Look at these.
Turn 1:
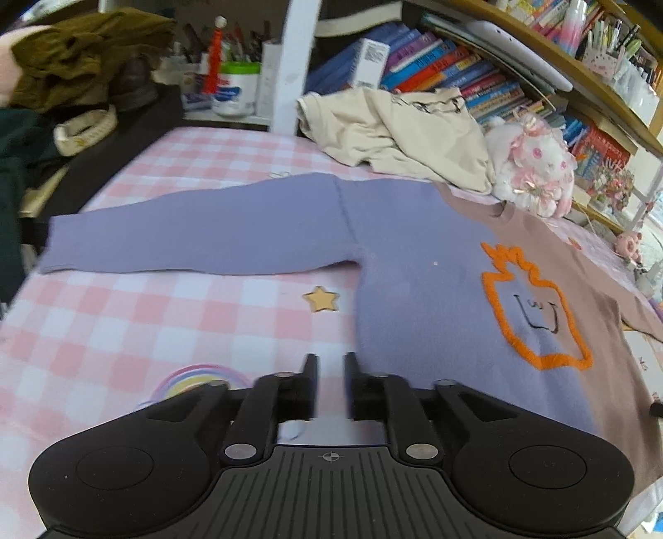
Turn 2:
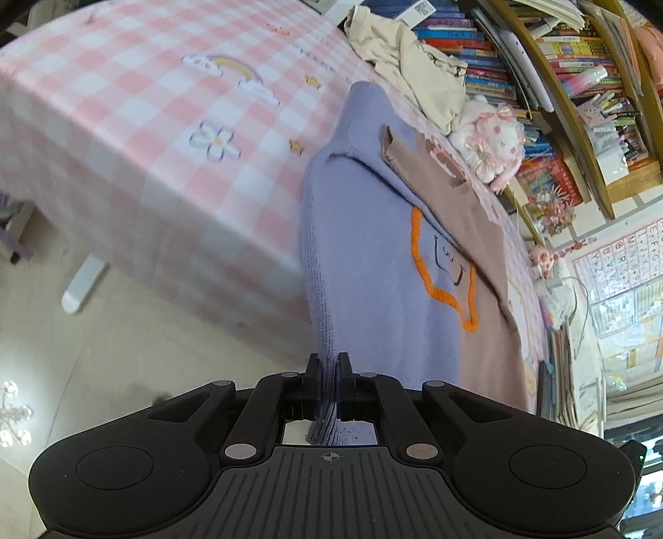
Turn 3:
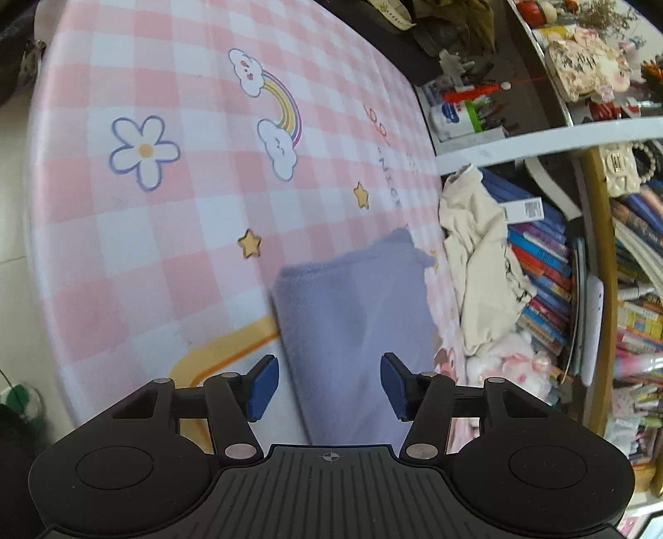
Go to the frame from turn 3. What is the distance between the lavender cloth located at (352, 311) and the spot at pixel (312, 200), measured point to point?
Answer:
Roughly 8.3 cm.
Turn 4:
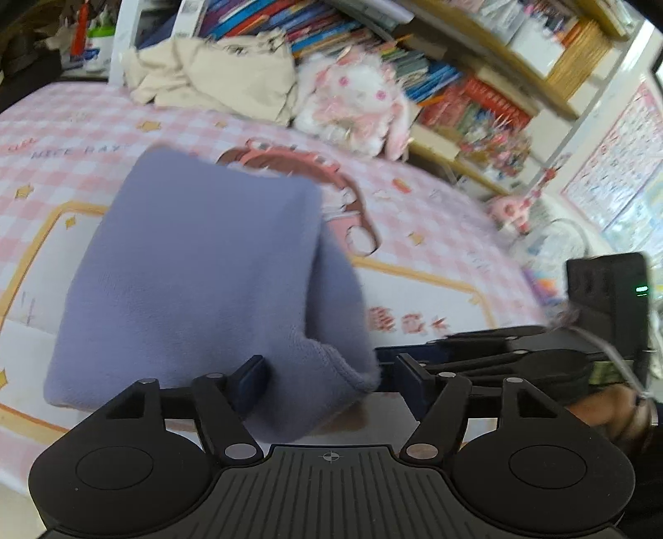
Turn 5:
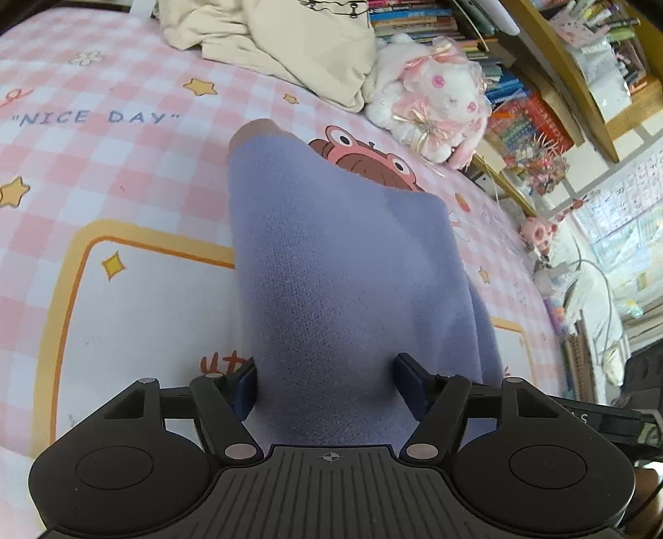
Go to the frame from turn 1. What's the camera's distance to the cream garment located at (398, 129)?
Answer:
Roughly 42.4 cm.
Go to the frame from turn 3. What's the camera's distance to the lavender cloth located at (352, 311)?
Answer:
Roughly 21.9 cm.
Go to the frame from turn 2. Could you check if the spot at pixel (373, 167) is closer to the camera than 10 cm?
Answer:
No.
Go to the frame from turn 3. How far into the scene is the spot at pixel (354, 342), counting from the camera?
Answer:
Roughly 21.4 cm.
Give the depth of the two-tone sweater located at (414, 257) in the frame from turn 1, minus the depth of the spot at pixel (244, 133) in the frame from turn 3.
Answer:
10.9 cm.
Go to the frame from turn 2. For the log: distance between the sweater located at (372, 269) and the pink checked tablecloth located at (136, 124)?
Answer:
Roughly 20.0 cm.
